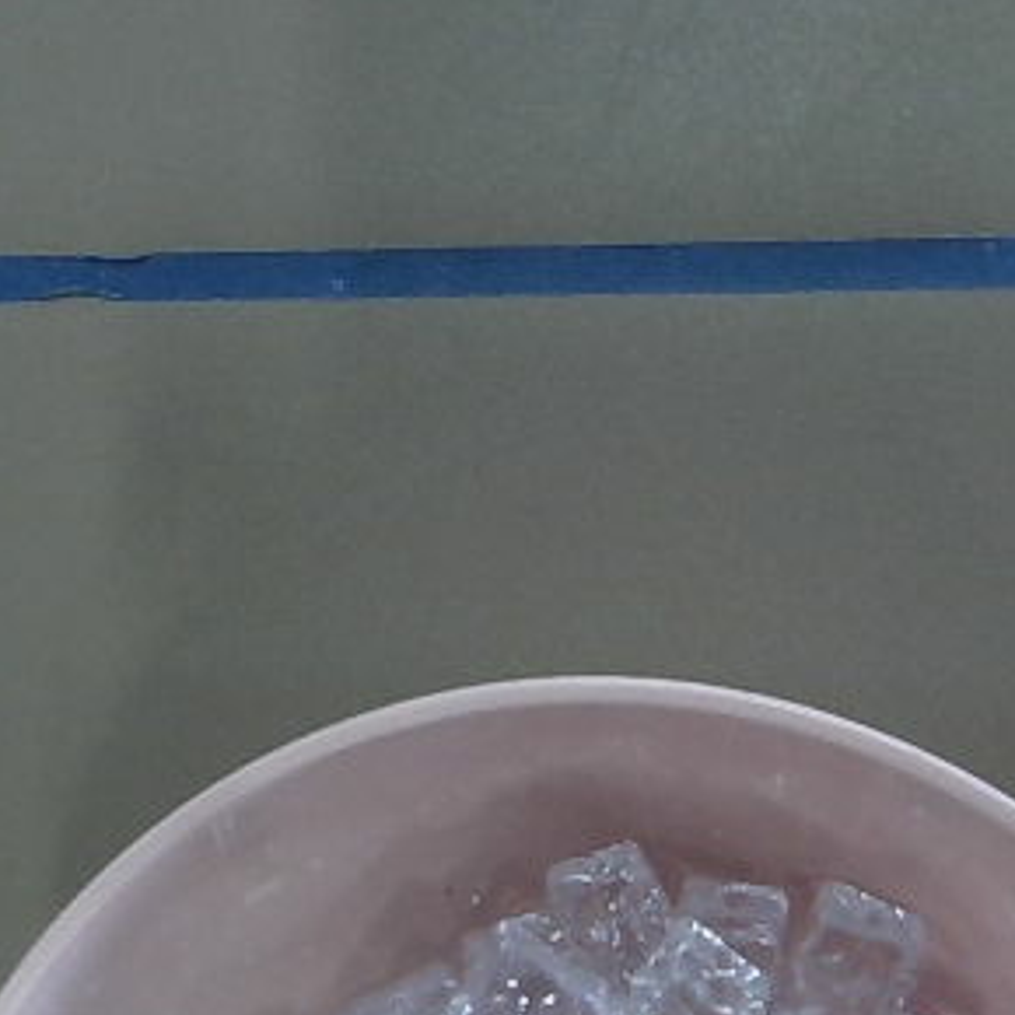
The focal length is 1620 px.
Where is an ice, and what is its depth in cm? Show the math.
Location: (855, 967)
Endpoints: (795, 950), (909, 993)
Size in the image = √((909 - 795)² + (993 - 950)²) = 122 px
Physical size ≈ 2.0 cm
Depth = focal length × physical size / size in the image = 1620 × 2.0 / 122 = 26.6 cm
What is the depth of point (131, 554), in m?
0.334
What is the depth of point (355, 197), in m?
0.334
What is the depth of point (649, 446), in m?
0.323
